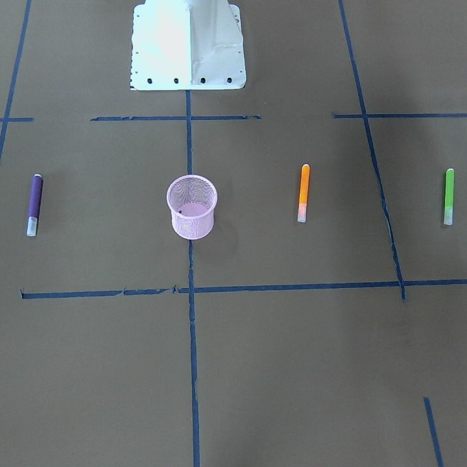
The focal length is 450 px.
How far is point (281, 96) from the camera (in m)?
1.029
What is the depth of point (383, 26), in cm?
113.1
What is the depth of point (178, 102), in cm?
101.5
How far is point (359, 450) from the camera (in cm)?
73.2
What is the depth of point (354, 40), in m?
1.118
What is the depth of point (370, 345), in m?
0.809
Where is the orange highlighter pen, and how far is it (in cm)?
(304, 193), 92.1 cm
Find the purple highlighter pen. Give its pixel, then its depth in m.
(37, 186), 0.901 m
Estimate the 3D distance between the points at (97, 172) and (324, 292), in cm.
51.6
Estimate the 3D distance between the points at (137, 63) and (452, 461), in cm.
100.9
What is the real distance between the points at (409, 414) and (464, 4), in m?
1.063
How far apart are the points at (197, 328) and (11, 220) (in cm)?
42.5
